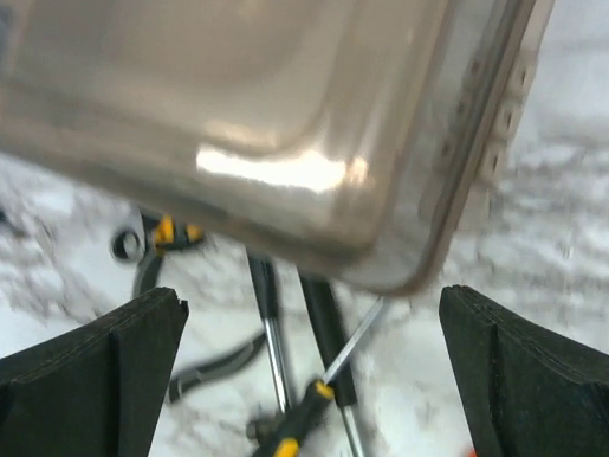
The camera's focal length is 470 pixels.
Between the spot at pixel column 79, row 203 and the spot at pixel column 94, row 378, the object deeper in the scene is the spot at pixel column 79, row 203.
The spot at pixel column 492, row 399 lies at a distance from the spot at pixel column 600, row 83 of about 10.6 in.
The spot at pixel column 600, row 83 appears at a camera distance of 11.3 in.
From the camera's viewpoint, the farther of the spot at pixel column 492, row 399 and the spot at pixel column 360, row 397 is the spot at pixel column 360, row 397.
Looking through the camera, the spot at pixel column 20, row 426 is about 2.9 in away.
The vector from the spot at pixel column 79, row 203 to the spot at pixel column 321, row 456 has a length of 11.8 in.
